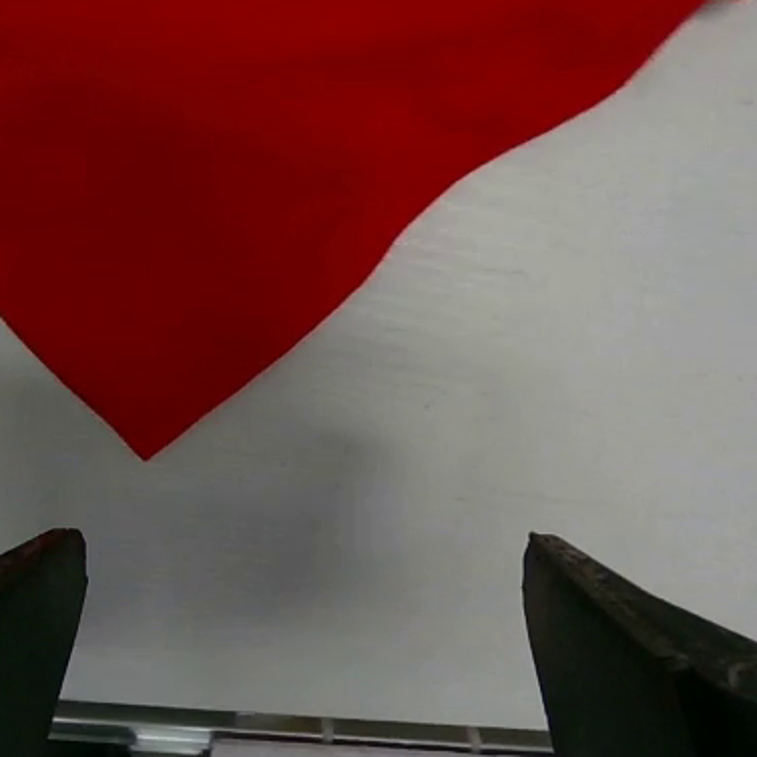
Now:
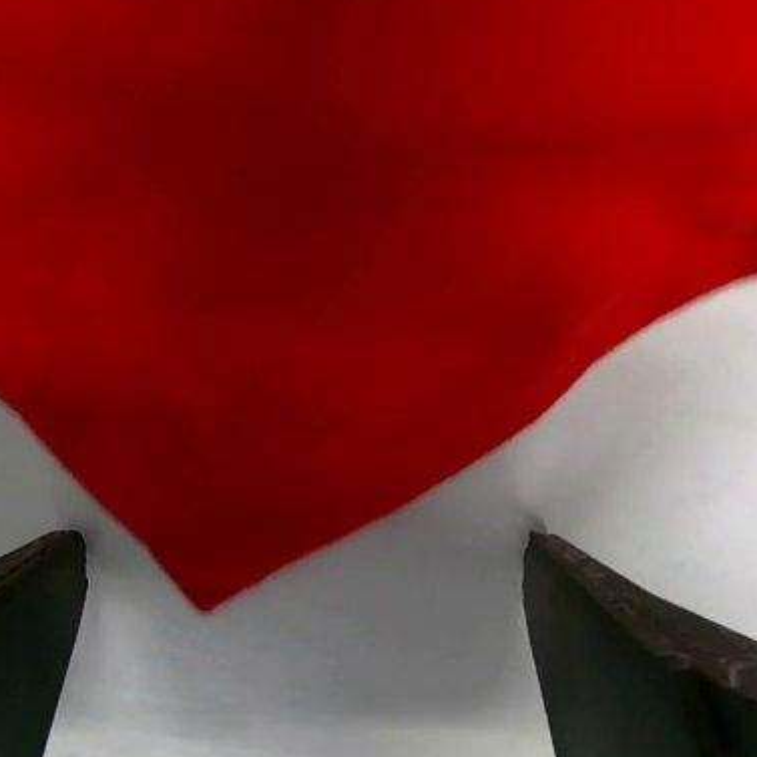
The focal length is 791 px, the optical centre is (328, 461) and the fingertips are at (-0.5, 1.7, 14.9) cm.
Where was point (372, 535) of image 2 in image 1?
[261, 385]
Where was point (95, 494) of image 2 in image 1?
[63, 380]
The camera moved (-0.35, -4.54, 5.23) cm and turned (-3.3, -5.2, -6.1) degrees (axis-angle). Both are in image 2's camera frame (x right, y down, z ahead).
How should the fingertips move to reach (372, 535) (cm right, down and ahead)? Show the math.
Same point in image 1: (261, 385)
Lens distortion: small
With the camera's turn undone = (261, 385) rotated by (3.3, 5.2, 6.1) degrees = (344, 336)
Parallax in y = 336 - 535 = -199 px
Pixels from centre = 336 - 461 = -125 px
Depth = (focal length * move down - pixels from centre * move ahead) / parallax = (791 * (-4.54) - (-125) * 5.23) / (-199) = (-3591.14 - (-653.75)) / (-199) = -2937.39 / (-199) = 14.8 cm
Right of the camera = (x - centre x) * depth / focal length = (372 - 328) * 14.8 / 791 = 0.8 cm
Down from the camera = (y - centre y) * depth / focal length = (535 - 461) * 14.8 / 791 = 1.4 cm
Offset = (right, down, depth) - fingertips = (0.8, 1.4, 14.8) - (-0.5, 1.7, 14.9) = (1.3, -0.3, -0.1) cm
Between the fingers? yes
